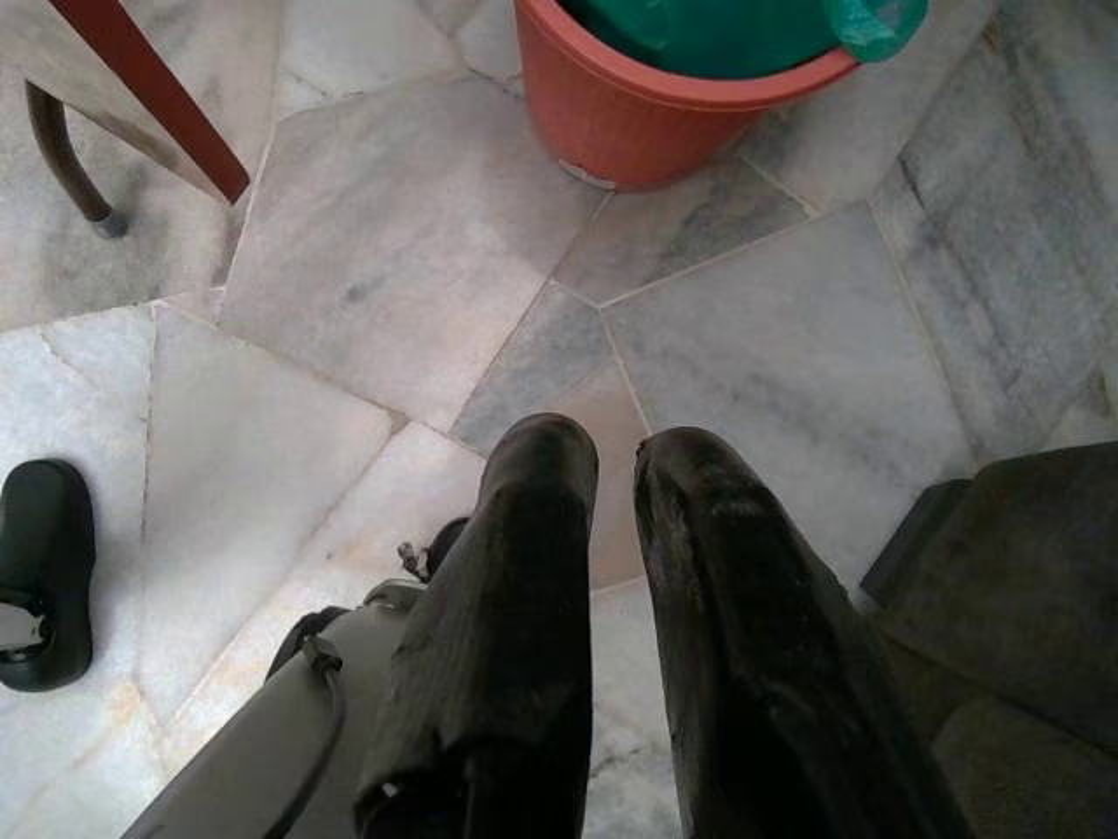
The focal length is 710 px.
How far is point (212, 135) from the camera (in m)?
0.338
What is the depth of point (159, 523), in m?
0.614
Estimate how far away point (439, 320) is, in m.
0.636
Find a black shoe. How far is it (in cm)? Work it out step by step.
Pixel: (44, 567)
Edge pixels: (48, 458), (48, 689)
Size in the image = 689 − 458 = 231 px
Actual size ≈ 19.2 cm
Distance from the camera = focal length × actual size / size in the image = 710 × 19.2 / 231 = 59.0 cm
